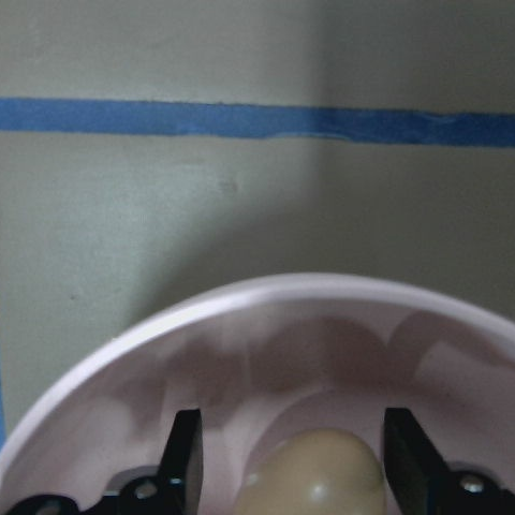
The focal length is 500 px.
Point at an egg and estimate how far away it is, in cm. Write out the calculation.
Pixel: (322, 472)
Edges: (252, 472), (381, 472)
Size in pixels = 381 − 252 = 129 px
Real size ≈ 4.0 cm
Depth = focal length × real size ÷ size in pixels = 500 × 4.0 ÷ 129 = 15.5 cm
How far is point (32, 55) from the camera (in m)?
0.148
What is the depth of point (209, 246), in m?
0.160
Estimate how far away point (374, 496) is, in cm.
15.4
